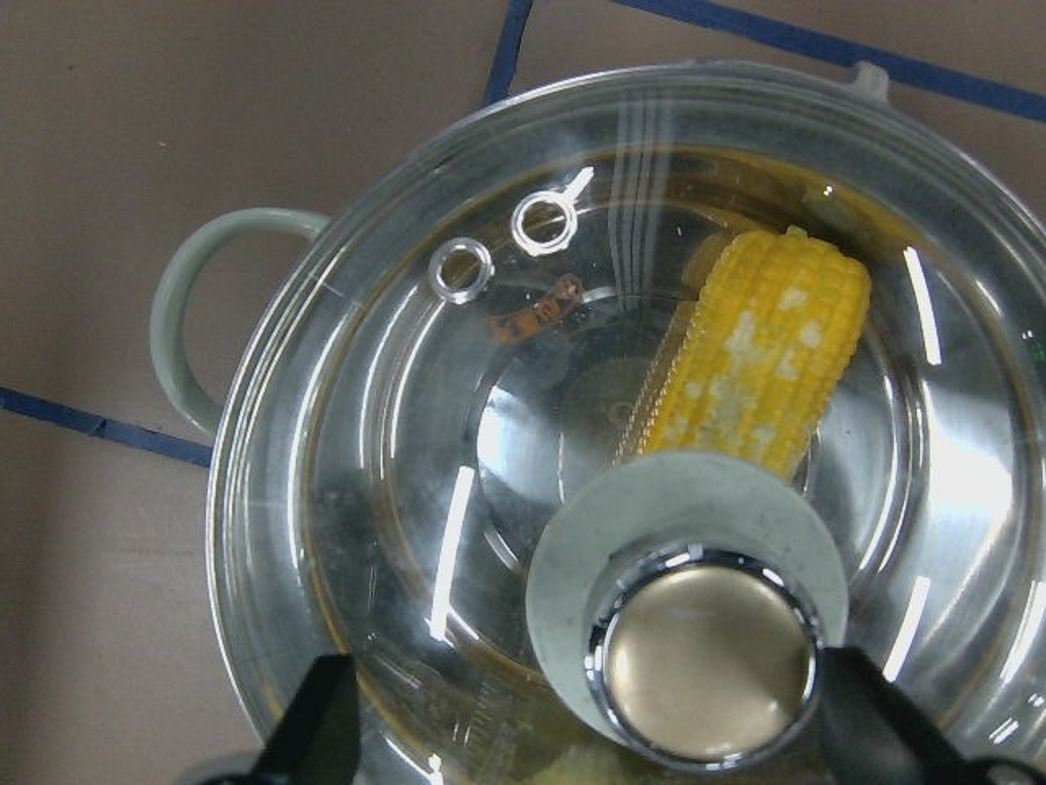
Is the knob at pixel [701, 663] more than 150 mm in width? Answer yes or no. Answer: no
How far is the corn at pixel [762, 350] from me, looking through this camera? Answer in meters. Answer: around 0.228 m
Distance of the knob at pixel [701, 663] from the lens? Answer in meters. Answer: around 0.140 m
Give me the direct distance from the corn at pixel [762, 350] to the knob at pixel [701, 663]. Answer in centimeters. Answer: around 11.5 cm
